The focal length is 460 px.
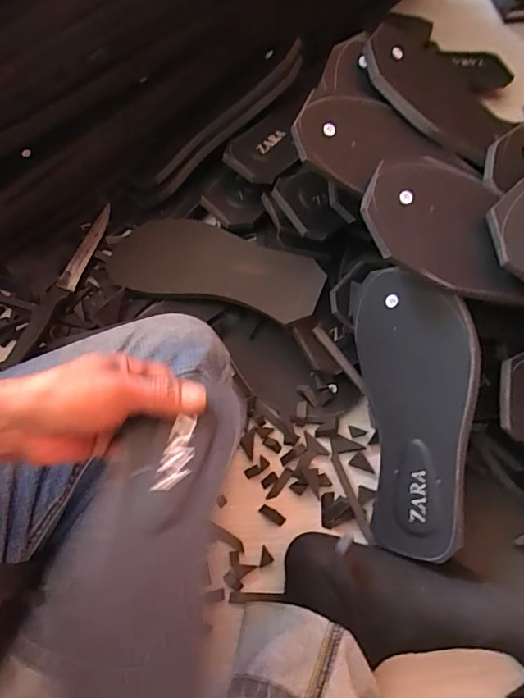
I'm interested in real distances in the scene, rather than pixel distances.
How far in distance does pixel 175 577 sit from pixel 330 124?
1.442ft

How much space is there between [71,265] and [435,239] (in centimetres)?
39.5

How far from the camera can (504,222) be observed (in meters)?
0.401

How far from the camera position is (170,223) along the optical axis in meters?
0.553

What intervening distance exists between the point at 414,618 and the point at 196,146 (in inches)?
20.98

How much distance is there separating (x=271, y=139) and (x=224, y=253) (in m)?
0.144

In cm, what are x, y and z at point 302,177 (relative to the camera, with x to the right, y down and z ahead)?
(3.7, -18.0, 49.8)

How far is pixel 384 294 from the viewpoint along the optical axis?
44.5 cm

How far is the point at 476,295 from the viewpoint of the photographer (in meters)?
0.406

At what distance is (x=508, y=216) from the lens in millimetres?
401

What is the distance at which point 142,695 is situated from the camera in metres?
0.380

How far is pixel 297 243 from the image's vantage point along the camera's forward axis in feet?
1.755

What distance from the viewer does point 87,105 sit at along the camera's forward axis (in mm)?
509

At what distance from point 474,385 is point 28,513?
0.374 meters

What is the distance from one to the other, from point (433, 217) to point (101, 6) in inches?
15.14

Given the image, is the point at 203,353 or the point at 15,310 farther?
the point at 15,310

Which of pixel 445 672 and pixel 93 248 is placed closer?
pixel 445 672

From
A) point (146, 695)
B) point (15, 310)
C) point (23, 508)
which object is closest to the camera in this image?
point (23, 508)

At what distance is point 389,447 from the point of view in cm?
45.3

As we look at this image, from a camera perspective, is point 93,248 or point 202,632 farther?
point 93,248

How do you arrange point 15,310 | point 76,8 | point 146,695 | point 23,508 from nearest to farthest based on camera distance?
point 23,508 → point 146,695 → point 76,8 → point 15,310

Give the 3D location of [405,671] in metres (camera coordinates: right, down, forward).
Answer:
(0.125, 0.291, 0.430)

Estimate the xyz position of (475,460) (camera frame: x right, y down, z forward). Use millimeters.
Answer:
(203, 110, 480)
